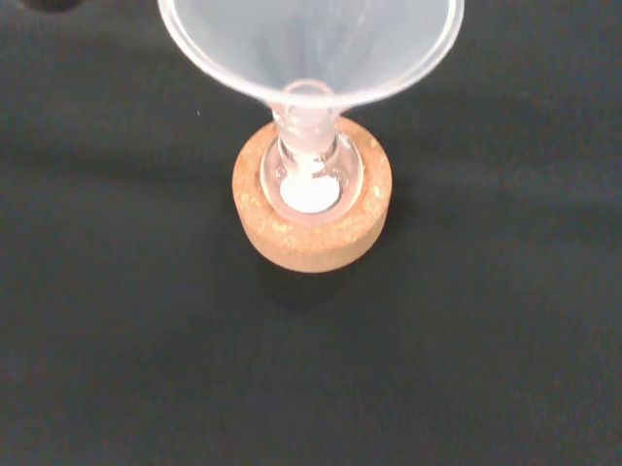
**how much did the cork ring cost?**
can't tell from the photo

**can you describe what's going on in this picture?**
a clear funnel sits in the neck of a small glass flask, which rests in a round cork ring. there's something white in the bottom of the flask. it's all on a plain dark surface.

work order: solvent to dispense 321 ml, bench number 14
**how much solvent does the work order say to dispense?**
321 ml

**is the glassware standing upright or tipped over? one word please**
upright

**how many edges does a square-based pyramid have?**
a square-based pyramid has eight edges.

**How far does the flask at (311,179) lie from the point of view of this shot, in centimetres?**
28 cm

